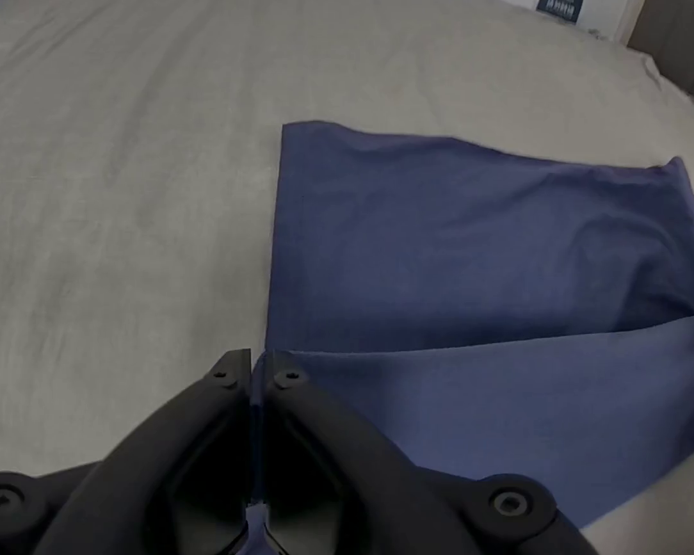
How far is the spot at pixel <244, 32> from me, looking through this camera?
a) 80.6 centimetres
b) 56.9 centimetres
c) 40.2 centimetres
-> c
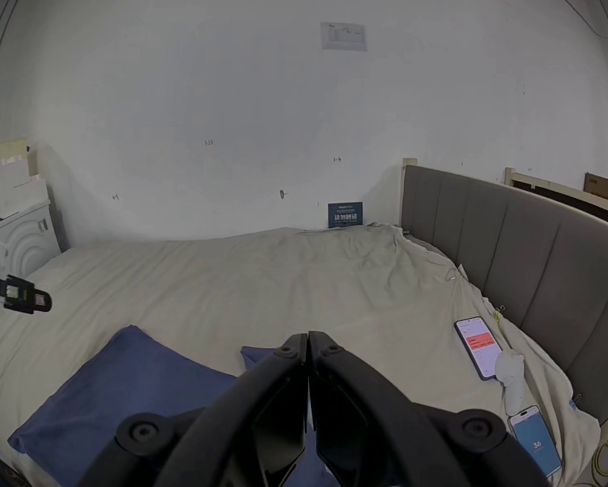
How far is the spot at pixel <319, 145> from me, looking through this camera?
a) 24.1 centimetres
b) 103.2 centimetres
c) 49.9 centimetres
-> b
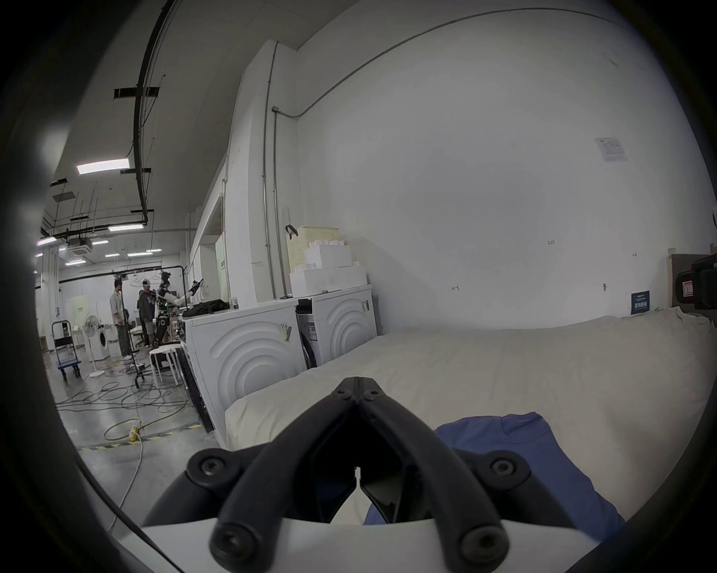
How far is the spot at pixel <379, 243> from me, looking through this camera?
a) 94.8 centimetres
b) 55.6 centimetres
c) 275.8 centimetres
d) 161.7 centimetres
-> d
